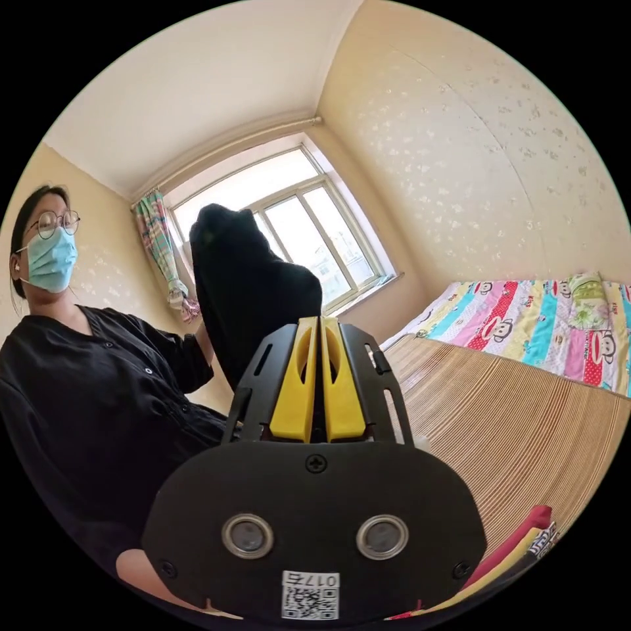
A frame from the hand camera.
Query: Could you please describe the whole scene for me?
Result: A person in dark clothing is in a bright room with pale patterned walls and a window. A black gripper with yellow fingers fills the foreground, with a dark piece of fabric just behind it. On the right is a bed-like surface with a striped brown mat and a colourful cartoon-print cloth.
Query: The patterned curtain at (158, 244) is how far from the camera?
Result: 1.41 m
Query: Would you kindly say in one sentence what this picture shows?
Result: It is a fisheye view from a gripper in a room, with a masked person on the left, a window behind and a mat-covered surface on the right.
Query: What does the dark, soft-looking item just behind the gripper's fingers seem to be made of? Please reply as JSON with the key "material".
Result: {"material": "fabric"}
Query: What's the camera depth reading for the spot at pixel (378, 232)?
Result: 2.01 m
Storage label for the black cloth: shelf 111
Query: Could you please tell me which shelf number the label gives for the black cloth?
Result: The label gives shelf 111 for the black cloth.
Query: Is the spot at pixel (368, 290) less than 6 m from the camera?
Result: yep
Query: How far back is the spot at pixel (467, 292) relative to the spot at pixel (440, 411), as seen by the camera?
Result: 0.68 m
